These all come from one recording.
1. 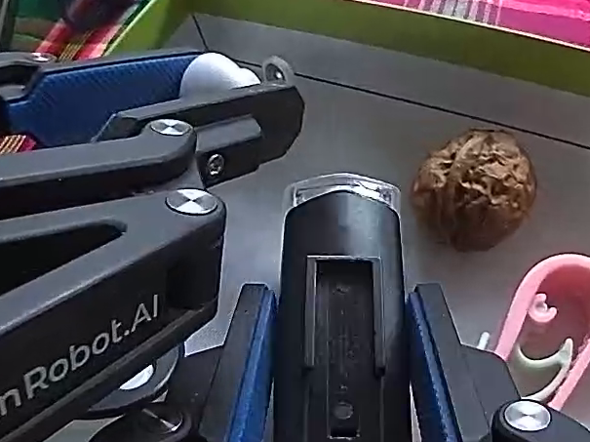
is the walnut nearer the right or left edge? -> right
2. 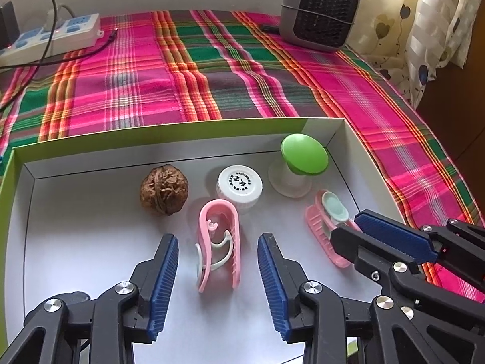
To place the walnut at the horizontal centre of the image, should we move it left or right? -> right
